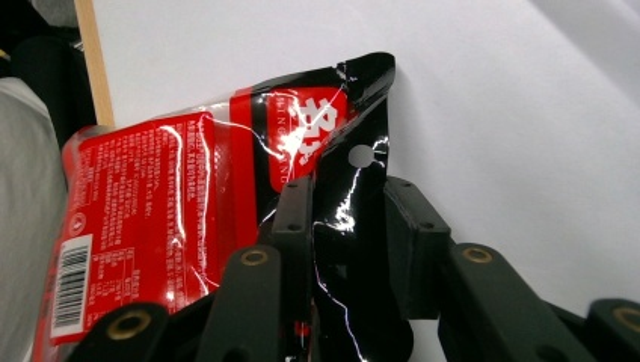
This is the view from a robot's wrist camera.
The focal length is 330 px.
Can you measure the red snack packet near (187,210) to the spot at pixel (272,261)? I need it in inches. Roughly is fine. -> Straight line: 3 inches.
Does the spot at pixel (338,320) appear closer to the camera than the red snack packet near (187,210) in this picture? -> yes
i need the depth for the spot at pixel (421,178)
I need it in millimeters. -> 122 millimeters or so.
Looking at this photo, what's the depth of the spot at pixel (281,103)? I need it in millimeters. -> It's 108 millimeters away.
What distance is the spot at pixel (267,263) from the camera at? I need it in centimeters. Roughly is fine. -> Close to 7 centimeters.
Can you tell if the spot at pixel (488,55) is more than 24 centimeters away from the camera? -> no
